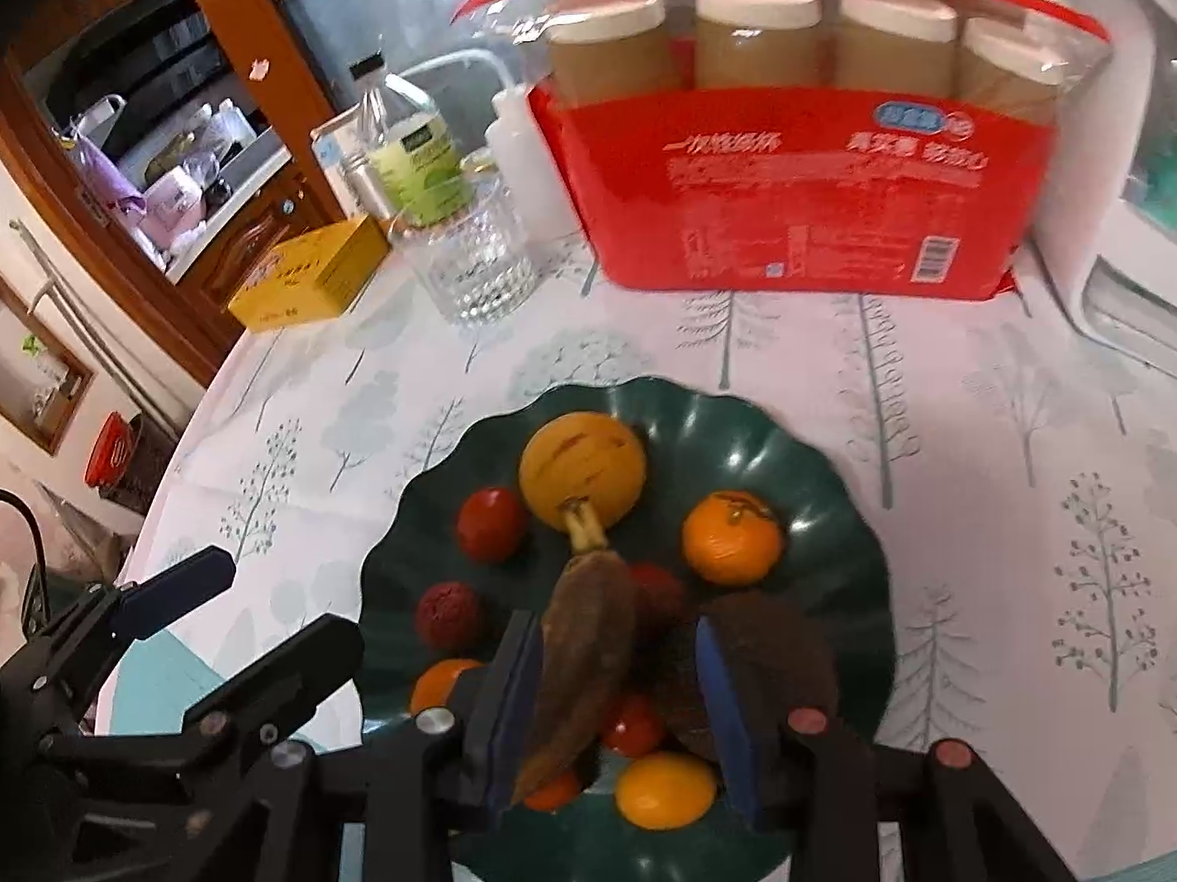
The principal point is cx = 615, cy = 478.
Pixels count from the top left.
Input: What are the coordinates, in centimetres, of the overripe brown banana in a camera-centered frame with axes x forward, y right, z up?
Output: (15.5, -1.1, -5.1)
